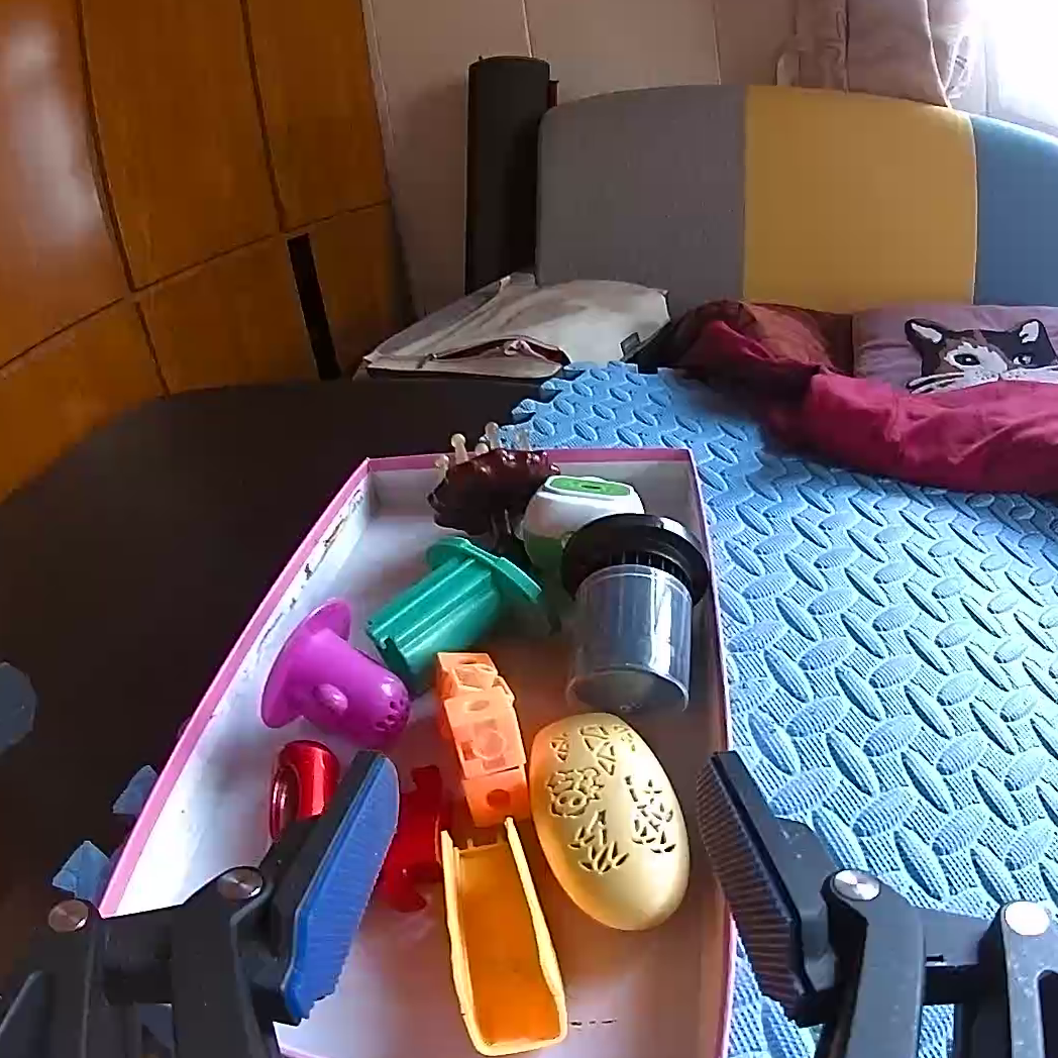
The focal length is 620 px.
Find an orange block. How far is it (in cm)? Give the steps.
Position in the image: (480, 730)
Edges: (449, 744), (520, 730)
Apparent size = sqrt((520 - 449)^2 + (744 - 730)^2) = 72 px
True size ≈ 2.2 cm
Distance from the camera = focal length * true size / apparent size = 620 * 2.2 / 72 = 18.9 cm
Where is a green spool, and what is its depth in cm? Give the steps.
Position in the image: (454, 609)
Edges: (378, 651), (511, 562)
Apparent size = sqrt((511 - 378)^2 + (651 - 562)^2) = 160 px
True size ≈ 6.2 cm
Distance from the camera = focal length * true size / apparent size = 620 * 6.2 / 160 = 24.0 cm
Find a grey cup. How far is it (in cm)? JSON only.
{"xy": [636, 614], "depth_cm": 20.8}
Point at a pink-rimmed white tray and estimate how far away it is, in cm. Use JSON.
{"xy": [641, 1033], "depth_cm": 14.0}
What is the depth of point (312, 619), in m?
0.212
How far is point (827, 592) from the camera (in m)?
0.274
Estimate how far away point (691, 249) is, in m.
0.885
